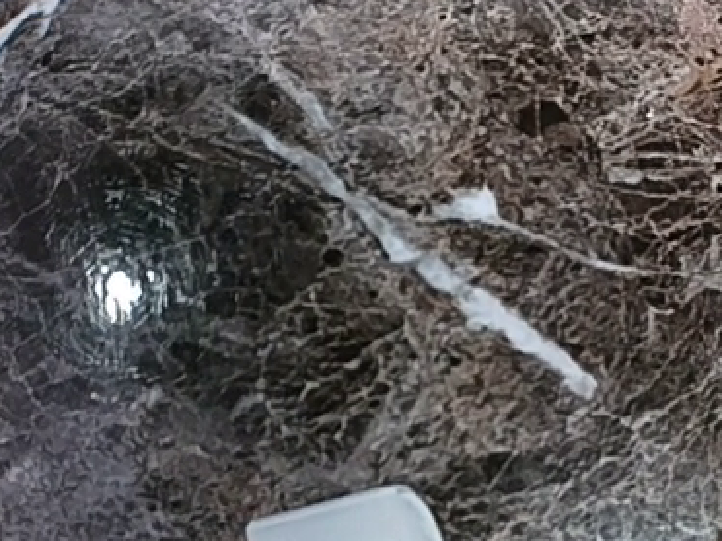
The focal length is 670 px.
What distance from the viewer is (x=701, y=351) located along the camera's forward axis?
0.398ft

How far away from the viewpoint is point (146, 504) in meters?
0.12

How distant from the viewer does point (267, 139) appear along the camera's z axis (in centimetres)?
12.1

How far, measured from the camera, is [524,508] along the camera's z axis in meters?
0.12

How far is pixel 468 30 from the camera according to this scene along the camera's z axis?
0.12 m

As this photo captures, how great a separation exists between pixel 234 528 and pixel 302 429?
0.079 ft

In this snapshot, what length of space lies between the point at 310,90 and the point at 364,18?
1.8cm

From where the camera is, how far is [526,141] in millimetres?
121

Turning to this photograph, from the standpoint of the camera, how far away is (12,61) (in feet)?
0.39

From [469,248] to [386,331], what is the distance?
0.02m

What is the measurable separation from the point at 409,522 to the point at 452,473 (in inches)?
0.50

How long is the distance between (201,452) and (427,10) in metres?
0.09

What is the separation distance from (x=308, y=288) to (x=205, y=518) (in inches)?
1.89

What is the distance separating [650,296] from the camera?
0.398ft

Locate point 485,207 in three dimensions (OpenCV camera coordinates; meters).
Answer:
(0.023, -0.012, 0.121)

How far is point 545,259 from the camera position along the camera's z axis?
12.1 centimetres

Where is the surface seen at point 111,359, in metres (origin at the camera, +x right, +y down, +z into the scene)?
(-0.047, 0.016, 0.119)

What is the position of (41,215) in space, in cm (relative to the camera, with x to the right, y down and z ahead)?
(-6.2, -1.2, 12.0)
